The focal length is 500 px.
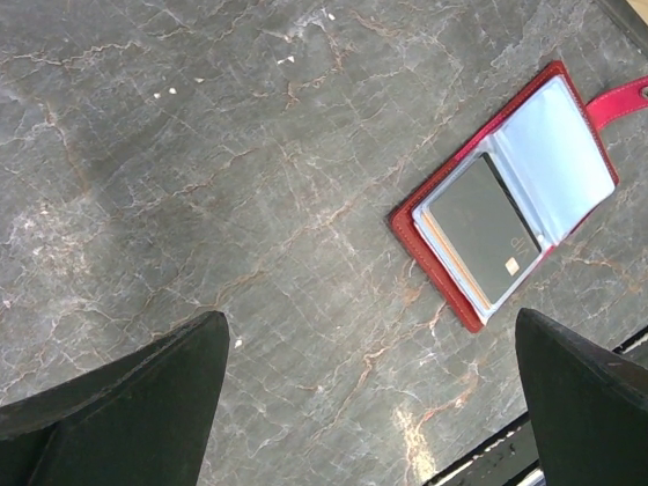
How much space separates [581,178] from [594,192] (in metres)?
0.02

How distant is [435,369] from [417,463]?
2.67 inches

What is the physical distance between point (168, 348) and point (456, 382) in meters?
0.26

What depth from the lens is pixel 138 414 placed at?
3.75 inches

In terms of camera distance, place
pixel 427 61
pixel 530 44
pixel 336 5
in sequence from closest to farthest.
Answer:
pixel 336 5 < pixel 427 61 < pixel 530 44

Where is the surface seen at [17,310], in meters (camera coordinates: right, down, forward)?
(-0.138, 0.031, 0.240)

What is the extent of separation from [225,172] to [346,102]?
0.248 ft

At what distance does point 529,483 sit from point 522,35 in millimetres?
329

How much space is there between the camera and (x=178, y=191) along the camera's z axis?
0.831 ft

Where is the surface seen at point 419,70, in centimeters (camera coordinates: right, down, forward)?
(5.5, -9.9, 28.5)

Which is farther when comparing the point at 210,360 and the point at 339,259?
the point at 339,259

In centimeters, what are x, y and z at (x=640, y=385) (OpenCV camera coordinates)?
(5.6, 2.5, 8.2)

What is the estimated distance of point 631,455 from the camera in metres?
0.08

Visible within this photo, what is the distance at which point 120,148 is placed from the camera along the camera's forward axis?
24.2 centimetres

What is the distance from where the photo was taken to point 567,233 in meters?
0.33

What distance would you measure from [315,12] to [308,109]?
49mm

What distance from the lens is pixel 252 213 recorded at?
267mm

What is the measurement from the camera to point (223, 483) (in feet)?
0.94

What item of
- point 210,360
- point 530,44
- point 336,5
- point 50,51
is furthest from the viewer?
point 530,44

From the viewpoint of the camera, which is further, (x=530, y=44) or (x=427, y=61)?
(x=530, y=44)

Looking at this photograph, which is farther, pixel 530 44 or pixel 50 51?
pixel 530 44

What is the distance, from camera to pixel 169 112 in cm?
24.6

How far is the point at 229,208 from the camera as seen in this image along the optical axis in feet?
0.86
